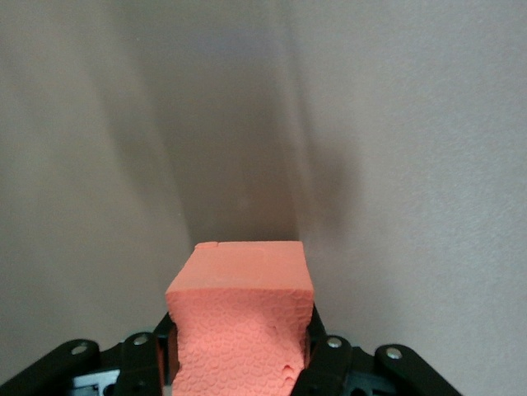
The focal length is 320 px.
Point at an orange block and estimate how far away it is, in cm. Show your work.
Position in the image: (240, 296)
Edge pixels: (172, 318), (310, 318)
Span in the image = 310 - 172 = 138 px
Real span ≈ 5.6 cm
Distance from the camera = focal length × real span / span in the image = 320 × 5.6 / 138 = 13.0 cm
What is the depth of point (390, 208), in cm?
16.8
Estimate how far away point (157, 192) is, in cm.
20.5
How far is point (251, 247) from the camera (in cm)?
17.1
